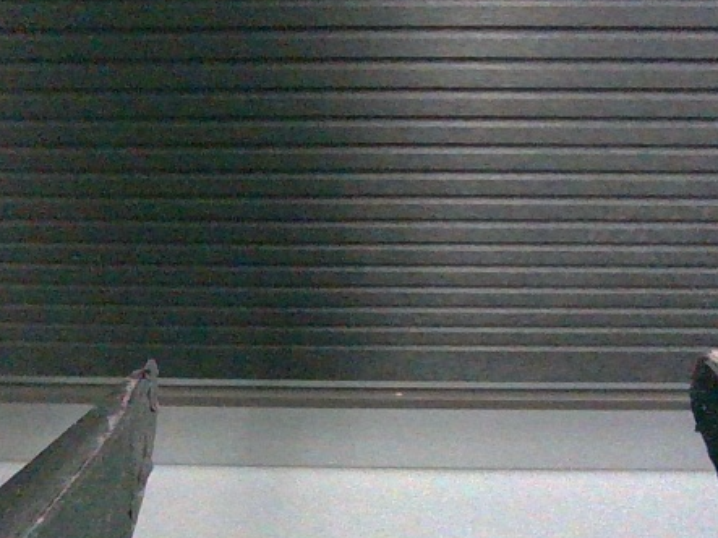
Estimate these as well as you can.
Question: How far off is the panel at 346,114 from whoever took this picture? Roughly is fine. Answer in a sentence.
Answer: Judging by eye, the panel at 346,114 is 19 in from the camera.

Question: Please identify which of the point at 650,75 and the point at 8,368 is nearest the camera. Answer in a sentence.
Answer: Comparing how far the point at 650,75 and the point at 8,368 are from the camera, the nearer is the point at 650,75.

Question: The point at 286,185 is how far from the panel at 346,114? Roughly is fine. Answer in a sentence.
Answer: A string stretched from the panel at 346,114 to the point at 286,185 would measure 3 in.

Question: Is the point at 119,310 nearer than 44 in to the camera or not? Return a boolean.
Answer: true

